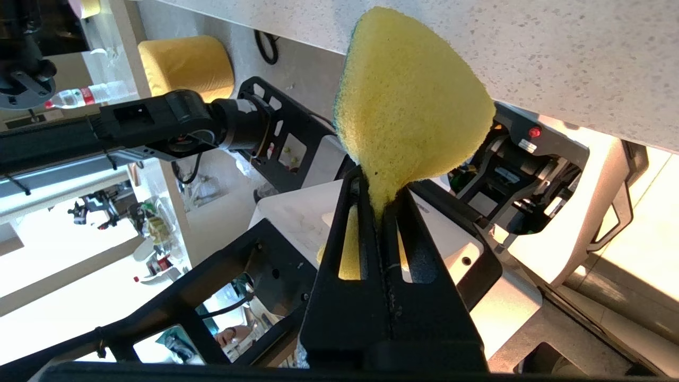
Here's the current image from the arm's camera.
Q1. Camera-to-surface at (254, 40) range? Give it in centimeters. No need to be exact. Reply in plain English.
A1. The scene depth at the surface at (254, 40) is 201 centimetres.

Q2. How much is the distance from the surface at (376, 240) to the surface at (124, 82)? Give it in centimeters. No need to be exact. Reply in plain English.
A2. The distance of the surface at (376, 240) from the surface at (124, 82) is about 135 centimetres.

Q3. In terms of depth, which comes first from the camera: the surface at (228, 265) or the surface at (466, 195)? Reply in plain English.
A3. Checking the surface at (228, 265) against the surface at (466, 195), the one with less depth is the surface at (228, 265).

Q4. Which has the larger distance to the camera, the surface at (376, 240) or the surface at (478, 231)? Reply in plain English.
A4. In terms of distance to the camera, between the surface at (376, 240) and the surface at (478, 231) the larger belongs to the surface at (478, 231).

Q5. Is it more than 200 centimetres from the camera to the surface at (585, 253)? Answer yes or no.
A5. no

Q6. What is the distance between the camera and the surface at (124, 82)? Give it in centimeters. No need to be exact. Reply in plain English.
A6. The surface at (124, 82) lies at roughly 116 centimetres from the camera.

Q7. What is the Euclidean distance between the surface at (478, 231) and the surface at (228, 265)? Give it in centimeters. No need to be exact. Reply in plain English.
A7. The direct distance between the surface at (478, 231) and the surface at (228, 265) works out to 33 centimetres.

